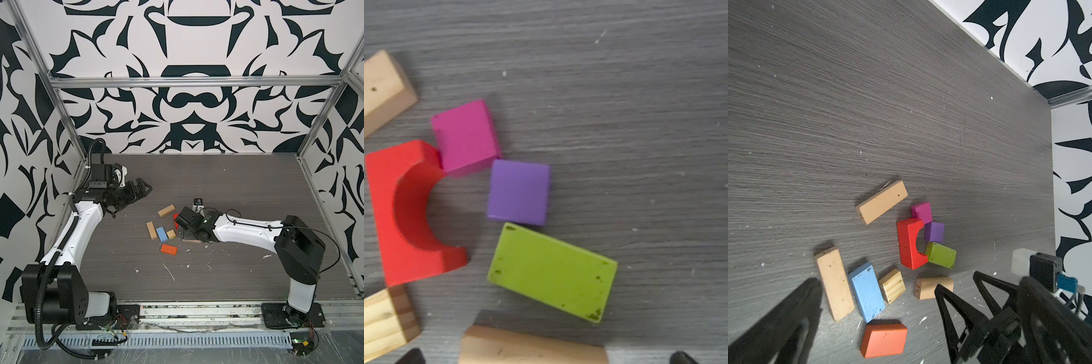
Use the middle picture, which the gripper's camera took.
What vertical jog, in the end effector's frame, puts the fingertips in line with the red arch seen at (x=397, y=213)? Tell me briefly. Just 3.4 centimeters up.
What vertical jog, in the end effector's frame, puts the fingertips in line with the magenta cube seen at (x=465, y=136)? Tell me briefly. Just 6.3 centimeters up.
What vertical jog, in the end effector's frame, puts the fingertips in line with the lime block seen at (x=553, y=276)? Tell me briefly. Just 0.6 centimeters up.
What vertical jog, in the end effector's frame, puts the fingertips in line with the purple cube seen at (x=519, y=191)? Tell me briefly. Just 4.0 centimeters up.
Relative to the hand, does the red arch seen at (x=397, y=213) fall on the left or right? Answer in a sentence. Pretty sure it's left.
How far must the arm move sideways so the gripper is aligned with the magenta cube seen at (x=465, y=136)? Answer in a sentence. It comes to 4.2 centimeters to the left.
How much farther forward along the gripper's axis is the grained tan cube seen at (x=379, y=323) than the fingertips? Tell me briefly. Roughly 3.5 centimeters ahead of the tips.
What's the forward offset of the red arch seen at (x=397, y=213) from the fingertips along the tool axis? Tell me briefly. Roughly 4.9 centimeters ahead of the tips.
